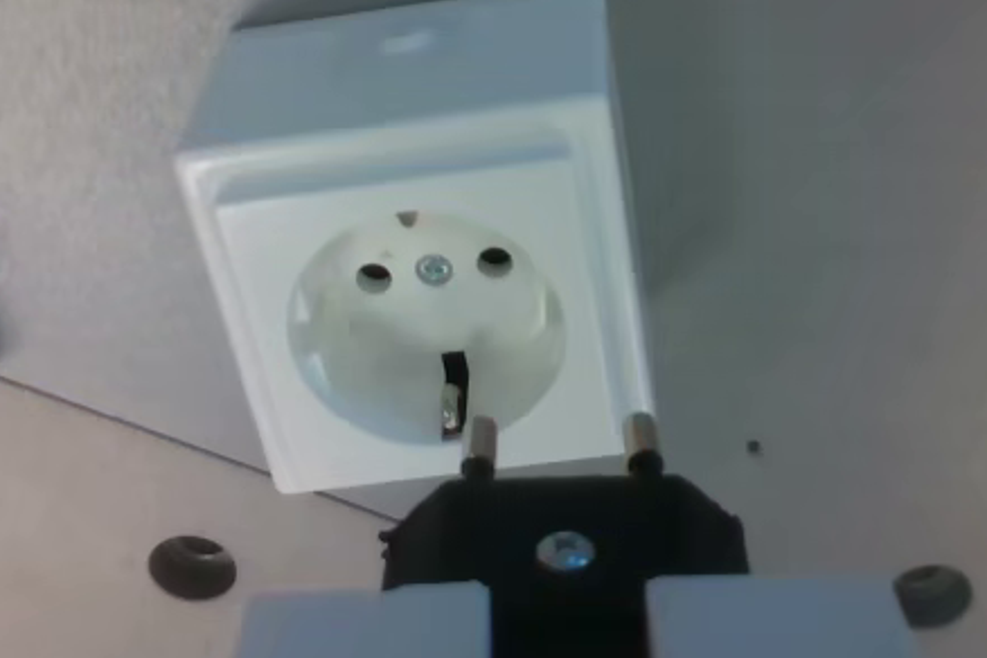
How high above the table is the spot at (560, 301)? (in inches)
1.9 inches.
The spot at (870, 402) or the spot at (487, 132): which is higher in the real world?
The spot at (487, 132).
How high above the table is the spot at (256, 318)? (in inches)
1.9 inches.
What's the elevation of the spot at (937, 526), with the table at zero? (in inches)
0.0 inches.
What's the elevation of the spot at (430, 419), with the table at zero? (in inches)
1.7 inches.
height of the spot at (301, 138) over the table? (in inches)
1.7 inches.
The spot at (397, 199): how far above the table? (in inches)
1.9 inches.
